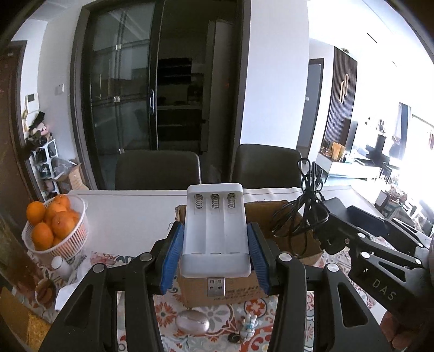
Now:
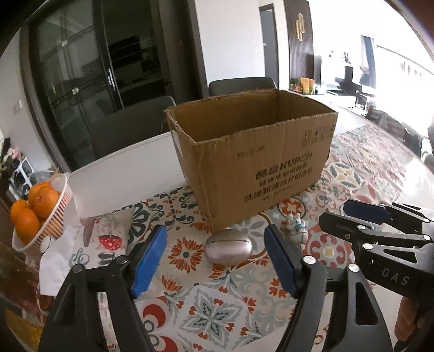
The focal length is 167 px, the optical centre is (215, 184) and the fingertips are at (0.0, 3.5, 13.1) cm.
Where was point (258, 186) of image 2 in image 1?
[226, 295]
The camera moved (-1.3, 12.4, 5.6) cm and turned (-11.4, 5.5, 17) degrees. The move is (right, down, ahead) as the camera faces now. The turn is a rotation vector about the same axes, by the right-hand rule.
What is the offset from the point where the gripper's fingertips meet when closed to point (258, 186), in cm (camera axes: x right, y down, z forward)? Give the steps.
Match in image 1: (226, 295)
Lens distortion: too large to triangulate
Estimated depth ≈ 21.0 cm
Right of the camera ≈ 5.5 cm
Down from the camera ≈ 0.4 cm
Offset = (right, down, depth) - fingertips = (5.5, 0.4, 21.0) - (0.0, 3.5, 13.1) = (5.5, -3.1, 7.9) cm
Is that point where the fingertips would close? no
